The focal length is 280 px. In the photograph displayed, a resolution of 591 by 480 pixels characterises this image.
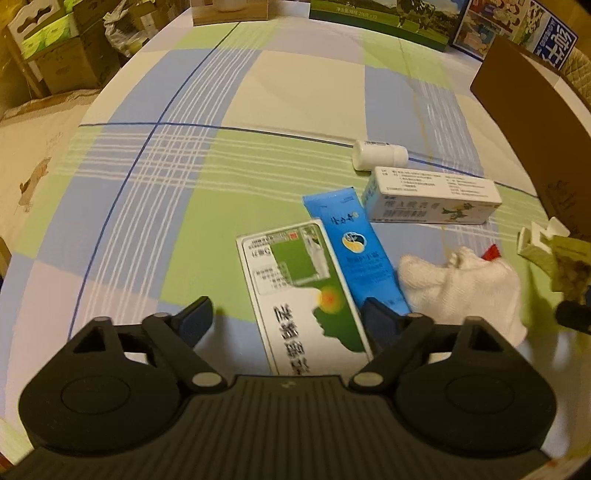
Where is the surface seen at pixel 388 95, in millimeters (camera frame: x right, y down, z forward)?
(120, -167, 288)

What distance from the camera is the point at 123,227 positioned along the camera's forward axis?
0.640 feet

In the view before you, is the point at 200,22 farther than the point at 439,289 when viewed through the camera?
Yes

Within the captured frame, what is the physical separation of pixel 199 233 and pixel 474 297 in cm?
18.7

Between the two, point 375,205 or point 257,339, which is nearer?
point 257,339

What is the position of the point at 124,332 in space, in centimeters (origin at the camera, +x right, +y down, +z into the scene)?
(-5.8, 3.5, 8.0)

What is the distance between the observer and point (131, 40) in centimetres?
65.6

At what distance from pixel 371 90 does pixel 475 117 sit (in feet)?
0.532

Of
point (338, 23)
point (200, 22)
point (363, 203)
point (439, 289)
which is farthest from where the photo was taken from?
point (338, 23)

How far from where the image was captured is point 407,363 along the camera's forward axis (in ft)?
0.219

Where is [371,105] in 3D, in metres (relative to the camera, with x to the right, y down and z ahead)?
(0.093, -0.144, 0.276)

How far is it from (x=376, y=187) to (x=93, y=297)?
0.740 ft

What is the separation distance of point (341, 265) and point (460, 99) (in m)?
0.331

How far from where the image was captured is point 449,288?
0.420ft

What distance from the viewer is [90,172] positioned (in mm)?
217

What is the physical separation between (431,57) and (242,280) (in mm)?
477

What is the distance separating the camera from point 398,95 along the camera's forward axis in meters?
0.291

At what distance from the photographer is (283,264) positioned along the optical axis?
0.157 m

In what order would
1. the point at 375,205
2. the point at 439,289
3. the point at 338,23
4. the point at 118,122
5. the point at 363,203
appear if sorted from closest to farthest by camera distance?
the point at 439,289 → the point at 375,205 → the point at 363,203 → the point at 118,122 → the point at 338,23

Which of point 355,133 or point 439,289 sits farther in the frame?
point 355,133

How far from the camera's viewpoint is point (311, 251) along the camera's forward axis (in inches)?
6.37

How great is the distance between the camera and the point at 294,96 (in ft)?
0.897

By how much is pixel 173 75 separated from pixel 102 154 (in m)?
0.141
